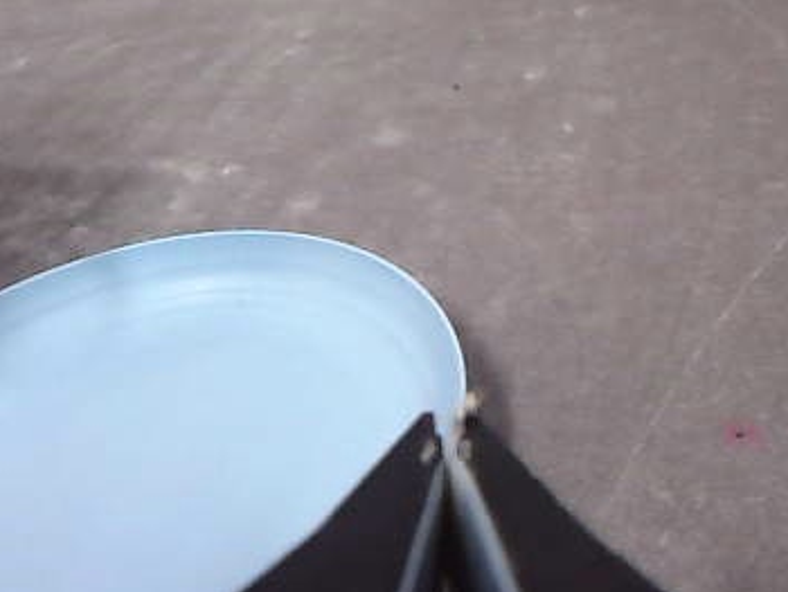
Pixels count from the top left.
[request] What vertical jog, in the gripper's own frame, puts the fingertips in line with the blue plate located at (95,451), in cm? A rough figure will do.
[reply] 10 cm down.
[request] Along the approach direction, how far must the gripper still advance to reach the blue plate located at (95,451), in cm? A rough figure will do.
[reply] ~16 cm.
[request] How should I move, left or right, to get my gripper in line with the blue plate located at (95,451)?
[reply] Left.
